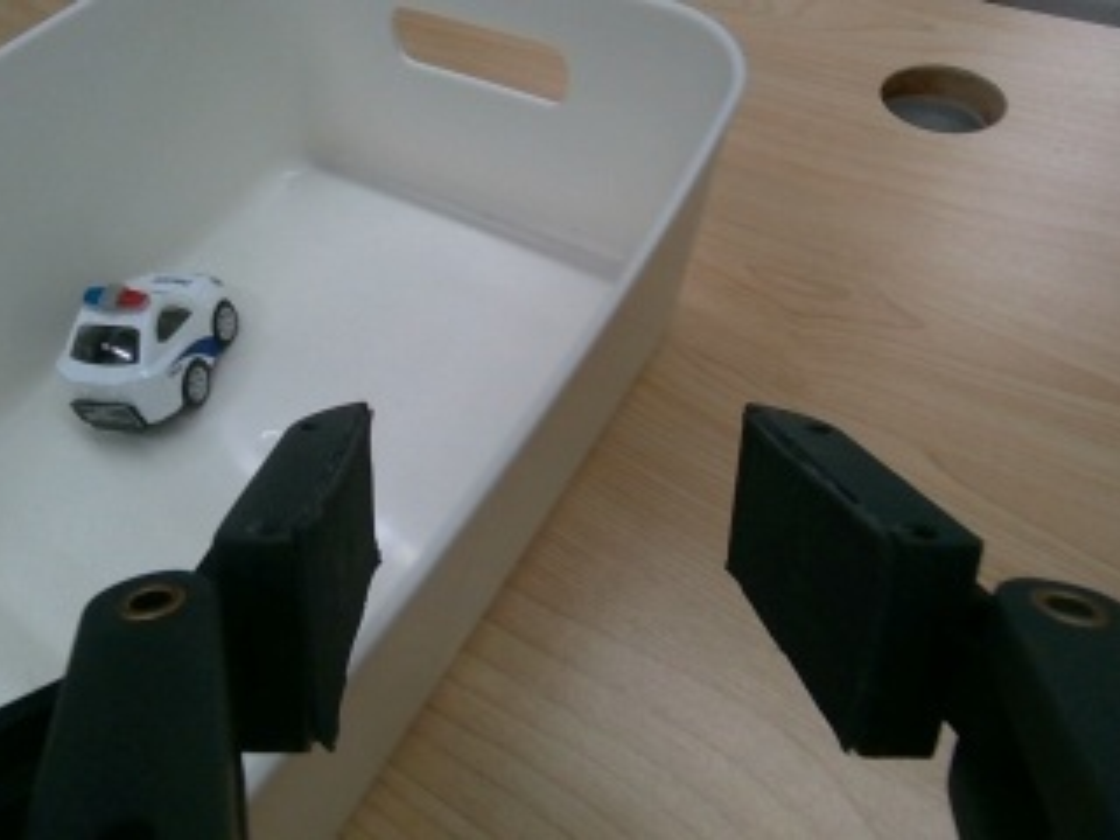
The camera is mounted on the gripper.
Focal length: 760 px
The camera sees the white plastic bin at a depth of 30 centimetres.
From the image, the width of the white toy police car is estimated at 6 centimetres.
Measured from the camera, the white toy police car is 23 centimetres away.
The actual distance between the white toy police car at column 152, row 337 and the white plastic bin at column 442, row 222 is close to 12 centimetres.
